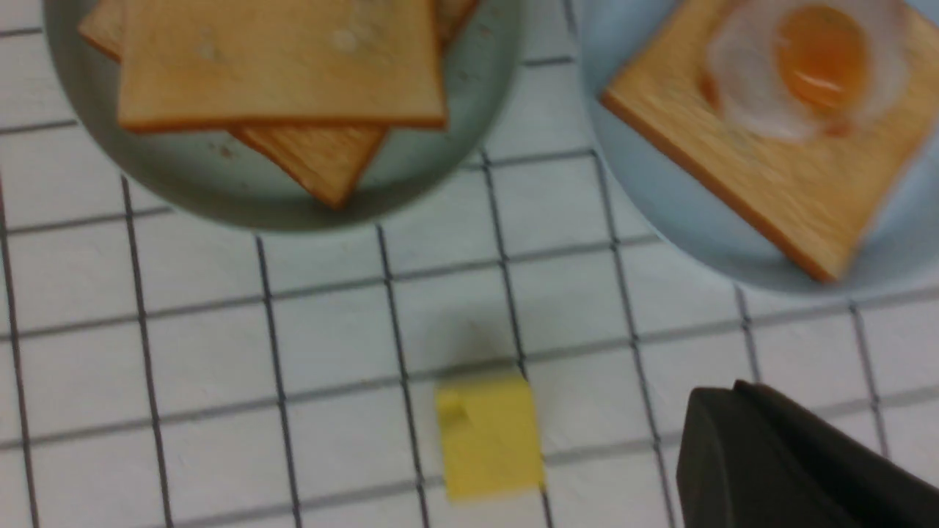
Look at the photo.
If the yellow block at 487,420 tows the toast at 807,189 behind it, which way is the pair heading in the image, left or right?
left

To narrow the gap between the toast at 807,189 and the yellow block at 487,420 by nudging only the yellow block at 487,420, which side of the yellow block at 487,420 do you touch, left or right, in the camera's view?
left

Should a rope on the egg at 807,56 be pulled leftwards to centre it in the frame?
yes

